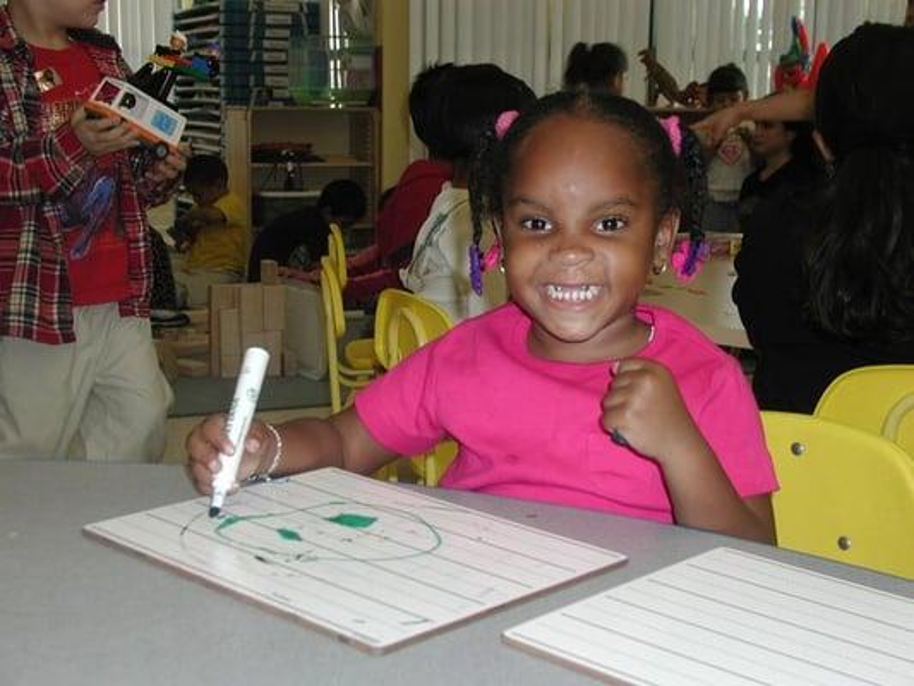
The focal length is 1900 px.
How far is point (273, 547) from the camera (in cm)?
130.9
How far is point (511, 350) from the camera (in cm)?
166.6
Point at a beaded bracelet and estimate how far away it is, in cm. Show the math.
Position in the image: (273, 463)
Edge pixels: (259, 482), (278, 433)
Size in the image = sqrt((278 - 259)**2 + (482 - 433)**2) = 53 px
Actual size ~ 4.2 cm
Depth = focal length * actual size / size in the image = 1900 * 4.2 / 53 = 150.6 cm
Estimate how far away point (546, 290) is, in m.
1.597
